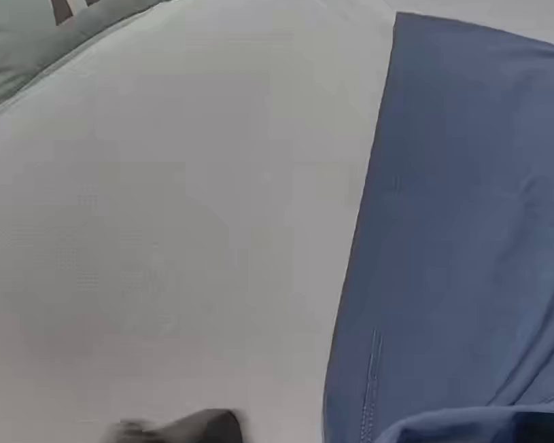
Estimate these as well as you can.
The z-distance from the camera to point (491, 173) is 0.205 m.
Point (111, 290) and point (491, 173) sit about 0.220 m from each other.
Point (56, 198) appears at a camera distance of 0.236 m.
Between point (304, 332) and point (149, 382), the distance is 0.069 m.
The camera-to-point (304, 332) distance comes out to 0.156 m.
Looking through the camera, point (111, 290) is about 0.182 m away.
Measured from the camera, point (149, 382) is 0.149 m away.
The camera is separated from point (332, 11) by 0.431 m.
